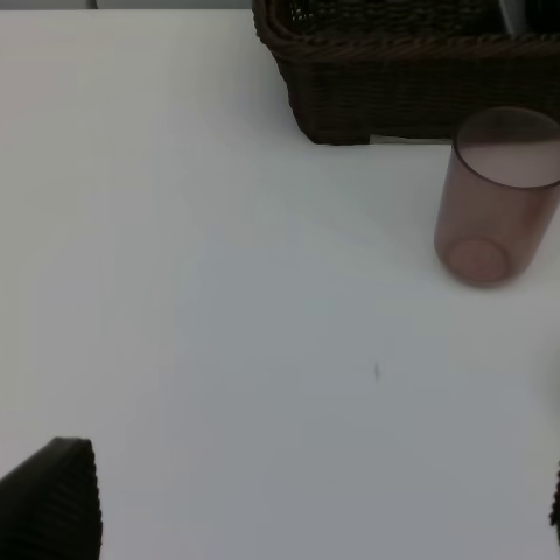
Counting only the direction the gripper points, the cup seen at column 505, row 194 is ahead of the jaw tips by 25.6 cm.
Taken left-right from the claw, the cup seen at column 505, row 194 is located 10.1 cm to the right.
